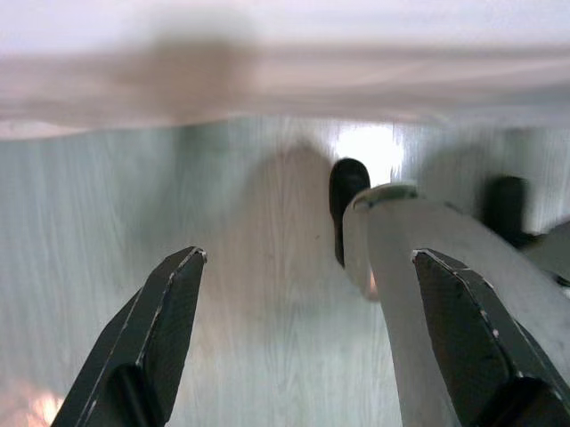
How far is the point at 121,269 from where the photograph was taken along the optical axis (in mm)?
686

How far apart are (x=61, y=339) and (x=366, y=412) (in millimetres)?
626

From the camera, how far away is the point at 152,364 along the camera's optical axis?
7.1 cm

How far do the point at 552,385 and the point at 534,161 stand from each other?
2.028 feet

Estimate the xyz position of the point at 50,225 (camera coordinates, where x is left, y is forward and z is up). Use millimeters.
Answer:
(440, 680, -27)

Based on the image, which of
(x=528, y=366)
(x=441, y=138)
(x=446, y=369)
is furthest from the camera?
(x=441, y=138)

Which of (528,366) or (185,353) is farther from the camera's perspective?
(185,353)

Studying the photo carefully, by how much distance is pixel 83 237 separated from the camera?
678mm

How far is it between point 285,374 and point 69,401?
70.1 centimetres

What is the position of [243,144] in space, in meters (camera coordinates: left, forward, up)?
(0.069, 0.603, 0.111)

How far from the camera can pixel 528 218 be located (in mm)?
591

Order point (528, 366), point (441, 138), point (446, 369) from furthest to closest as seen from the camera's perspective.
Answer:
1. point (441, 138)
2. point (446, 369)
3. point (528, 366)

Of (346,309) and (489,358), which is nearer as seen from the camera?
(489,358)

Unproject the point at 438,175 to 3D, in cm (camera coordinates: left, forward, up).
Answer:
(-25.2, 59.2, 5.8)

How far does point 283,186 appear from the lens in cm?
61.2

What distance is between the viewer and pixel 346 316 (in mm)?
656

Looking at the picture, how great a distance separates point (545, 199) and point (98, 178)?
29.63 inches

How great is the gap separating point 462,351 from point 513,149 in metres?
0.597

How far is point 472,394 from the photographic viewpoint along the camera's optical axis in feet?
0.254

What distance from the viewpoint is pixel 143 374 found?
0.067m

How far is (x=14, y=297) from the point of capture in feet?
2.382

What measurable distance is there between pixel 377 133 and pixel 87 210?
529 mm

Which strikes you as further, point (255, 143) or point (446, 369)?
point (255, 143)
